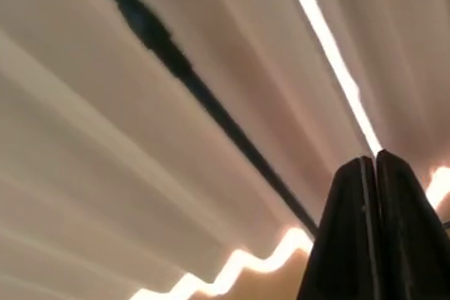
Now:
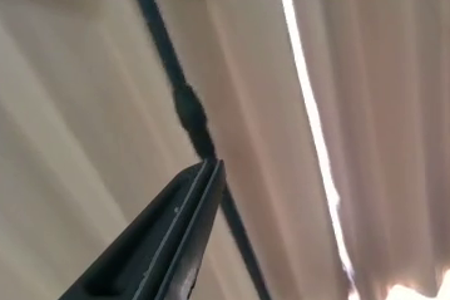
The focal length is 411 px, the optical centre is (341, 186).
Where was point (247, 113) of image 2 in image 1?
[232, 8]
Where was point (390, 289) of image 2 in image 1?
[434, 171]
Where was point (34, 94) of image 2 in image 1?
out of view
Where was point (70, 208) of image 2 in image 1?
[90, 147]
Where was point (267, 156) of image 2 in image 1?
[269, 54]
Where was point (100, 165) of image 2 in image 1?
[97, 99]
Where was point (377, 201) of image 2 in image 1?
[402, 82]
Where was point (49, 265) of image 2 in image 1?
[94, 202]
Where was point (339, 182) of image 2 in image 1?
[353, 70]
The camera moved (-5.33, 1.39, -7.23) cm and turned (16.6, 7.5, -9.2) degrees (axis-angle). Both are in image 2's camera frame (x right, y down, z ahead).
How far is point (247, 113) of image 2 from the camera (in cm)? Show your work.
In image 1: (232, 8)
Lens distortion: small
Without the rotation = (232, 8) rotated by (-16.6, -7.5, 9.2) degrees = (204, 114)
Shift in x = 204 − 247 = -43 px
Pixels from centre = 204 − 341 = -137 px
Depth = (focal length × move right − pixels from centre × move ahead) ÷ shift = (411 × (-5.33) − (-137) × (-7.23)) ÷ (-43) = (-2190.63 − 990.51) ÷ (-43) = -3181.14 ÷ (-43) = 74.0 cm
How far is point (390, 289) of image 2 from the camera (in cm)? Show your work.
In image 1: (434, 171)
Lens distortion: small
Without the rotation = (434, 171) rotated by (-16.6, -7.5, 9.2) degrees = (372, 302)
Shift in x = 372 − 390 = -18 px
Pixels from centre = 372 − 341 = 31 px
Depth = (focal length × move right − pixels from centre × move ahead) ÷ shift = (411 × (-5.33) − 31 × (-7.23)) ÷ (-18) = (-2190.63 − (-224.13)) ÷ (-18) = -1966.5 ÷ (-18) = 109.2 cm
